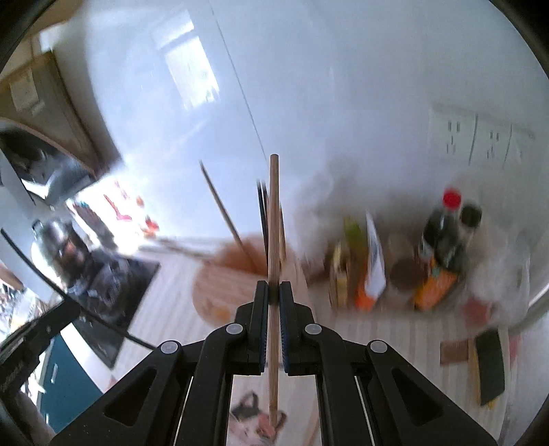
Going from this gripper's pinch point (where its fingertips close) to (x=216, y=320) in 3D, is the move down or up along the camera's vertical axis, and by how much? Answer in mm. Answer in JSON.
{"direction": "down", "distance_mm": 69}

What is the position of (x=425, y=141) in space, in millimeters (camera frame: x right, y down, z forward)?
(213, -128, 222)

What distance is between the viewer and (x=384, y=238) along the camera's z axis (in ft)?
1.29

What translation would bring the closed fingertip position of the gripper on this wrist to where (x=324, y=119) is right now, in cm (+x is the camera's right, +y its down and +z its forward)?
(6.5, -18.8, 12.0)

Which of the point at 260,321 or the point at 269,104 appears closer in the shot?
the point at 260,321

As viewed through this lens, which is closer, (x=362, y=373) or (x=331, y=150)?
(x=362, y=373)

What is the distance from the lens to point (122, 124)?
0.30m

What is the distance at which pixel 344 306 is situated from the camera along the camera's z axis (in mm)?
387

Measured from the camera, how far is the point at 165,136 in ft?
1.05

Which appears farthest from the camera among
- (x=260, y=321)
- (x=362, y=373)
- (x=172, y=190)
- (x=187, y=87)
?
(x=172, y=190)

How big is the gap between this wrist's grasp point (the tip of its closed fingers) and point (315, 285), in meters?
0.34

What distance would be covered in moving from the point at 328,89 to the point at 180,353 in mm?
289

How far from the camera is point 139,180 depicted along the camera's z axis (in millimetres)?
432

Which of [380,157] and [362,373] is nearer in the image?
[362,373]

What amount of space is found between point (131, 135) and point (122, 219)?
0.42 metres

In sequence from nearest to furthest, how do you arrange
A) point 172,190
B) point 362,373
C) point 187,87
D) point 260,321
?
point 362,373, point 260,321, point 187,87, point 172,190

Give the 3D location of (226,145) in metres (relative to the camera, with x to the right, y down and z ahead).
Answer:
(-0.079, -0.141, 0.319)

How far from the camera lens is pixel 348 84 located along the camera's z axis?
0.20 m

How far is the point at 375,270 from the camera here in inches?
10.60

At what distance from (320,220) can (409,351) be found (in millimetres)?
310

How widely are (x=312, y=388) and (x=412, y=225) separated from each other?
360 mm

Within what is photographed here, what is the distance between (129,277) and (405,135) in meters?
0.78

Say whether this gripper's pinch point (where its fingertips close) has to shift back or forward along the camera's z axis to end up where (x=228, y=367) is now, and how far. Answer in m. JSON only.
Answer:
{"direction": "back", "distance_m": 0.070}

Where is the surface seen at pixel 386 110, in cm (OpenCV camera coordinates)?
(14.5, -15.7, 21.1)

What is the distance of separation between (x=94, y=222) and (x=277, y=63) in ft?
3.26

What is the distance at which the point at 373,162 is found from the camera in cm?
27.9

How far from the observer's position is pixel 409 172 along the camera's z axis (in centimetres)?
26.9
